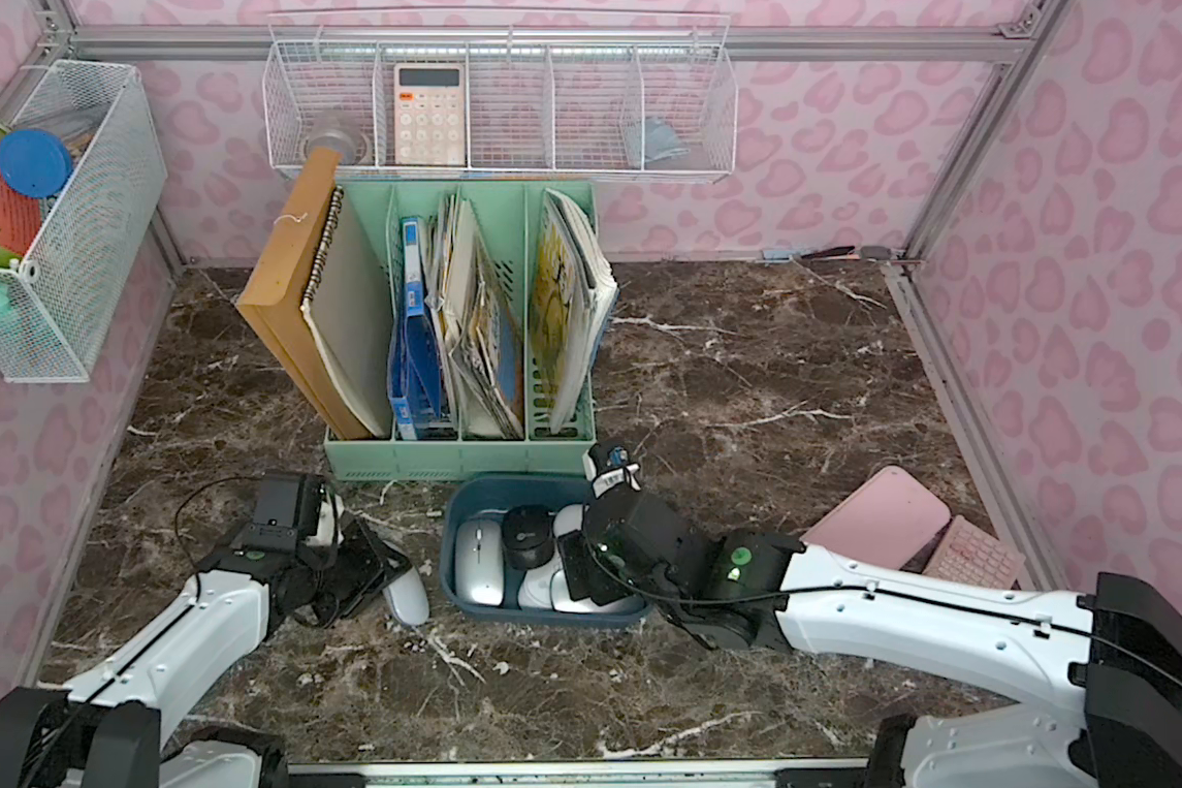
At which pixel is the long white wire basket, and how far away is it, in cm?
(473, 92), 100.5 cm
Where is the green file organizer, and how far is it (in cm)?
(496, 344), 93.7 cm
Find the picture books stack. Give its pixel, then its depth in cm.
(466, 278), 89.9 cm
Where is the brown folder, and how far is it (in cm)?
(270, 302), 73.7 cm
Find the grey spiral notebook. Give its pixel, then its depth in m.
(349, 332), 0.858 m
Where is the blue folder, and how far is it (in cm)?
(416, 376), 95.2 cm
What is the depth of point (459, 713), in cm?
81.2
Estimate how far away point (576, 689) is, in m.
0.83
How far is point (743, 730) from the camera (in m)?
0.80
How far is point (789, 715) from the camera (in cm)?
80.6
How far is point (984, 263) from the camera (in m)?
1.11
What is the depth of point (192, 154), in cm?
111.9
